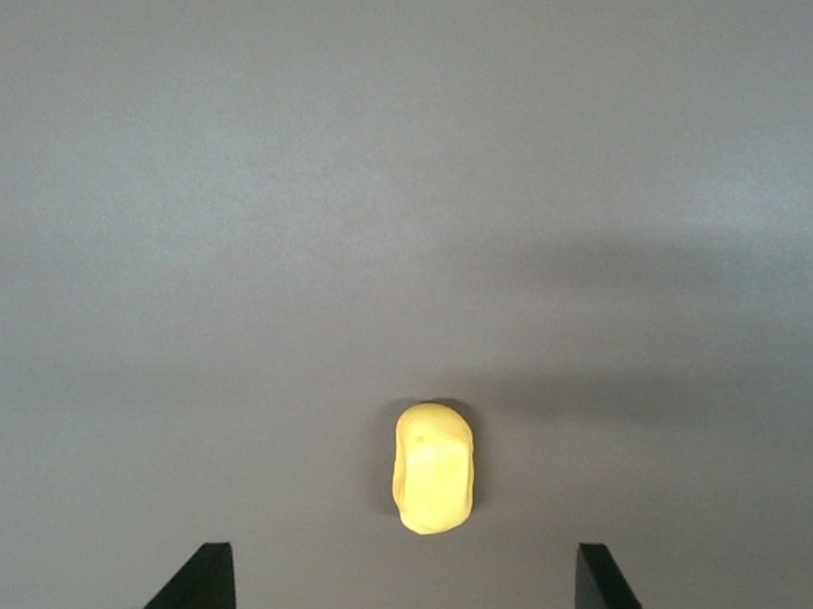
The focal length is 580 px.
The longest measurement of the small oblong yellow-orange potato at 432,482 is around 3.4 inches.
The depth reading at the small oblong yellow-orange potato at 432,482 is 14.8 inches.
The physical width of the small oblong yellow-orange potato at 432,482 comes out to 2.0 inches.
